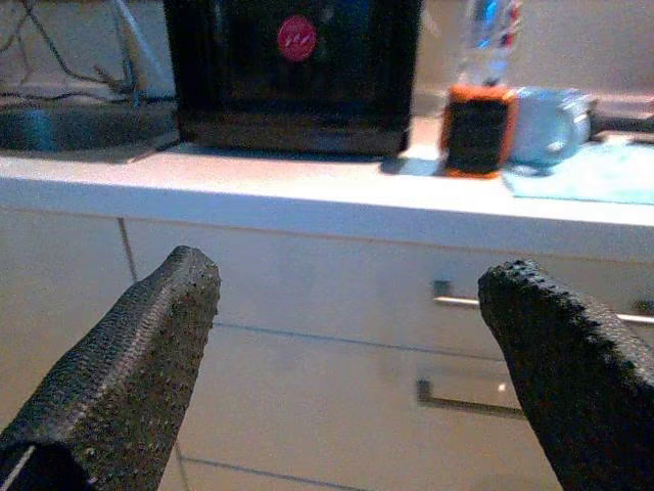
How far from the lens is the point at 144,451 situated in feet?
0.211

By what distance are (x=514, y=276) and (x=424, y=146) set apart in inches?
18.48

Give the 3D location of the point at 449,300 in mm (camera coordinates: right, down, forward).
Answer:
(111, 55, 374)

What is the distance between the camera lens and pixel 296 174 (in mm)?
426

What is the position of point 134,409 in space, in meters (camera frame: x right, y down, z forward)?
(-0.029, 0.026, 0.061)

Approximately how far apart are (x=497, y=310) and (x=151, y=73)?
915 millimetres

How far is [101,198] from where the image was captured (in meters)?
0.407

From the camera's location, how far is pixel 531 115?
0.434m

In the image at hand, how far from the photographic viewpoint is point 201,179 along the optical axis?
0.412m

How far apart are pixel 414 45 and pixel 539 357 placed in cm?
41.7

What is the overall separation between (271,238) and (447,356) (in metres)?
0.213

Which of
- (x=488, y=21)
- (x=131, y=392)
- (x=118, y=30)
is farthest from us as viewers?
(x=118, y=30)

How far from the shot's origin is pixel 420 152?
0.506m

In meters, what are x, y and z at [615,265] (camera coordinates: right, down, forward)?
(0.244, 0.022, 0.345)

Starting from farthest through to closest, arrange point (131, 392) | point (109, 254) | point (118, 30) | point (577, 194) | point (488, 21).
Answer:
1. point (118, 30)
2. point (488, 21)
3. point (109, 254)
4. point (577, 194)
5. point (131, 392)

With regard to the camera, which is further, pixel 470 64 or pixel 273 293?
pixel 470 64

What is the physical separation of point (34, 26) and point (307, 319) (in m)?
0.870

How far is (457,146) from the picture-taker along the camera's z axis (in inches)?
16.33

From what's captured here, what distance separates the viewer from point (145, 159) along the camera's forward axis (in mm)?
481

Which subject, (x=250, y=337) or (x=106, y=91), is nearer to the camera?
(x=250, y=337)

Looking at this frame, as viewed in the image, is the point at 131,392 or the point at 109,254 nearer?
the point at 131,392

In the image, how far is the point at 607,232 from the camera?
1.082 feet

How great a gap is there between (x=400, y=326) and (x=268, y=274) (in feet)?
0.466
